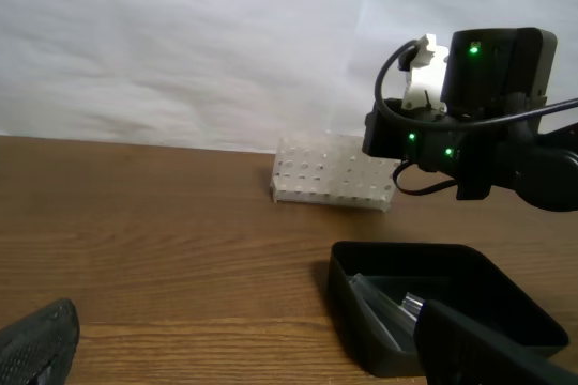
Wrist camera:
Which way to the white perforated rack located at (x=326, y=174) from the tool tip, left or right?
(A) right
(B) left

A

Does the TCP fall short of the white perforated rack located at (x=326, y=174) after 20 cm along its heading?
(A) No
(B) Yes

B

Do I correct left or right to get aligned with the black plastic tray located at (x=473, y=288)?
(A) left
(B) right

B

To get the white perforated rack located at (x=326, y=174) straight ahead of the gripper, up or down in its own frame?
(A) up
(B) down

B

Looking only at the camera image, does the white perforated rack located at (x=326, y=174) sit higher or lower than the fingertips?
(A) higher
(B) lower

A

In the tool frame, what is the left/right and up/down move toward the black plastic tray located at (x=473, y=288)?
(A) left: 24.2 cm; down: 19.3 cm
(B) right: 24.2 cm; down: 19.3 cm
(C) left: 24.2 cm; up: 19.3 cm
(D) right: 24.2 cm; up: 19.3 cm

B

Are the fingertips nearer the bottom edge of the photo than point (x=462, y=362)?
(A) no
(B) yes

A

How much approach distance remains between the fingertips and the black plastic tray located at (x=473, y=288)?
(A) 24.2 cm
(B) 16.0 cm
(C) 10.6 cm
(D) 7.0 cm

A

